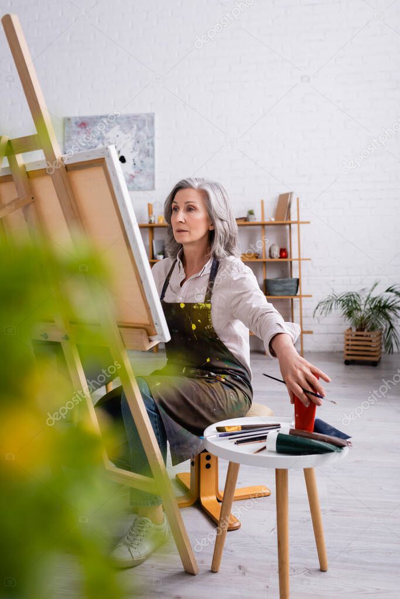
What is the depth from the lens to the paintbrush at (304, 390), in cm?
116.7
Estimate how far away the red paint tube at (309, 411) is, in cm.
122.1
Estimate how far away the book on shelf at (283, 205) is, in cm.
484.4
